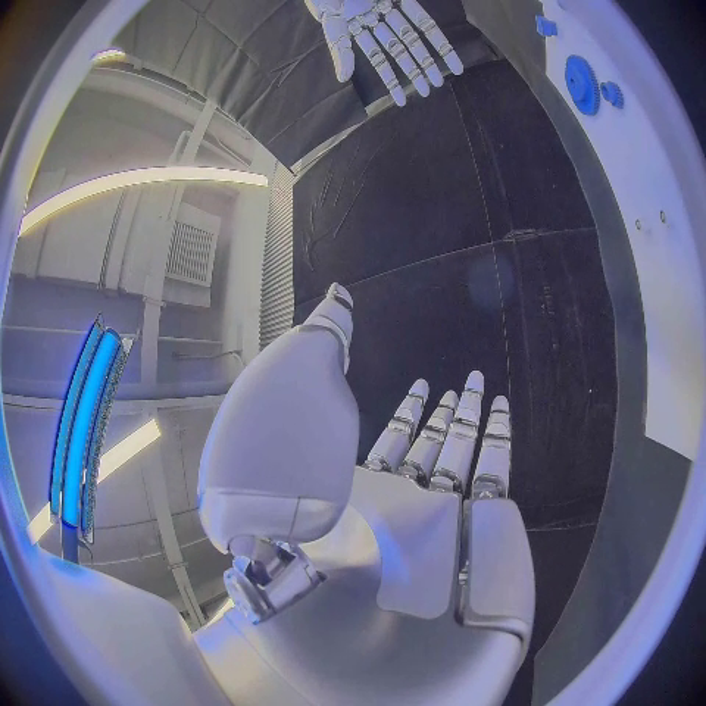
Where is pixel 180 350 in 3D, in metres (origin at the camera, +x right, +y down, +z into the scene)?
(-1.721, -0.044, 1.492)

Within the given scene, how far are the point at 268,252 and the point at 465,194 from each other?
1521 millimetres

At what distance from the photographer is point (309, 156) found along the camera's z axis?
1098 millimetres

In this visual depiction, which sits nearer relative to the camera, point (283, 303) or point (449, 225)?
point (449, 225)

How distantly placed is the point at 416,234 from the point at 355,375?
1.733ft

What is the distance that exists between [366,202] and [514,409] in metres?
0.888

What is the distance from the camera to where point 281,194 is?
141.6 cm

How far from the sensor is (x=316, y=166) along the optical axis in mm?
1042

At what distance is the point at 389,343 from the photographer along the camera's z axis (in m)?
0.759

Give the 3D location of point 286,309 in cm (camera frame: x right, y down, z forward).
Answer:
(-48.3, -25.9, 130.5)

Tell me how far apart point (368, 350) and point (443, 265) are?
39.6 centimetres

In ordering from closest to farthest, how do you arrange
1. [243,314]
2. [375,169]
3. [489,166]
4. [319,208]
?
[489,166] < [375,169] < [319,208] < [243,314]

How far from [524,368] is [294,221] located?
1.371 m

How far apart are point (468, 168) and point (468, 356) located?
21.83 inches

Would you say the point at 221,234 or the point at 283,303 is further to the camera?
the point at 221,234

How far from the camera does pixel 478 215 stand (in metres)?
0.530

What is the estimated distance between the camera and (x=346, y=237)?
894 millimetres

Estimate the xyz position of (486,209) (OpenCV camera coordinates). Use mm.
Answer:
(437, -395, 512)

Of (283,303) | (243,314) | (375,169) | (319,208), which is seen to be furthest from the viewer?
(243,314)

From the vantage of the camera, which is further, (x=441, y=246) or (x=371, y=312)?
(x=371, y=312)

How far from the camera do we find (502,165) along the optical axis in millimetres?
452

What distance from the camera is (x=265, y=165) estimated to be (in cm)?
155.1

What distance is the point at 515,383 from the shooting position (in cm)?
48.1
